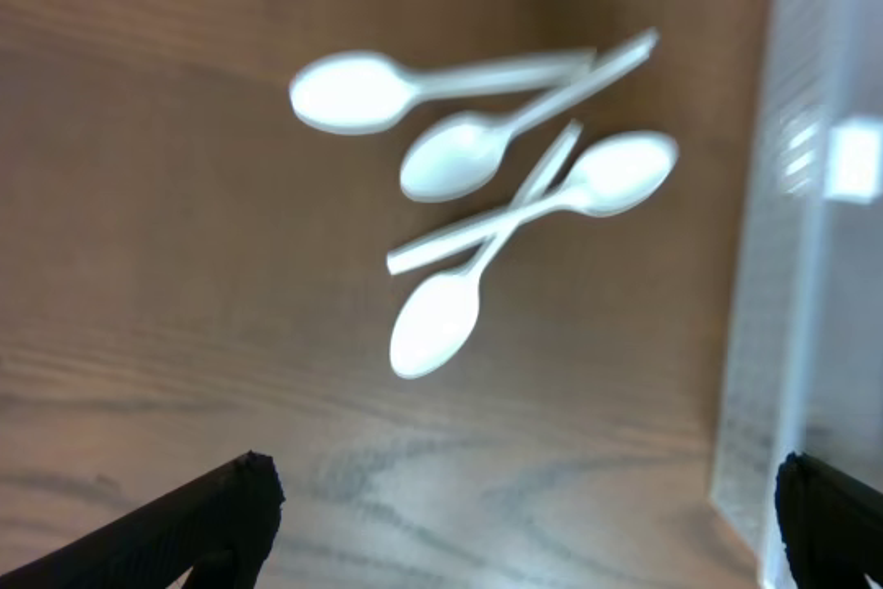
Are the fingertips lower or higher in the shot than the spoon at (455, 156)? lower
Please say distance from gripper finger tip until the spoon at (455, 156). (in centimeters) roughly 22.8 cm
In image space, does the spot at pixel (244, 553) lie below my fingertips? yes
